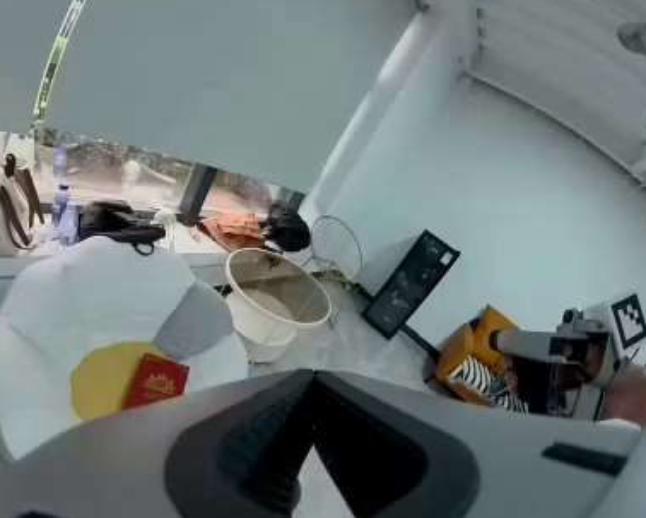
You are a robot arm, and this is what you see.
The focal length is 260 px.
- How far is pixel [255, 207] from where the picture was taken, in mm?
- 1996 millimeters
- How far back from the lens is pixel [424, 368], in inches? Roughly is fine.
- 91 inches
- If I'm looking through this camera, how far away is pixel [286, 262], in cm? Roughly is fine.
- 161 centimeters
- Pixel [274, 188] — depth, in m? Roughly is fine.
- 2.18 meters
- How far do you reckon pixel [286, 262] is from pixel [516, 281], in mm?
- 2173 millimeters
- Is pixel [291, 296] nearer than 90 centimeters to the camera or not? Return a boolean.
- false
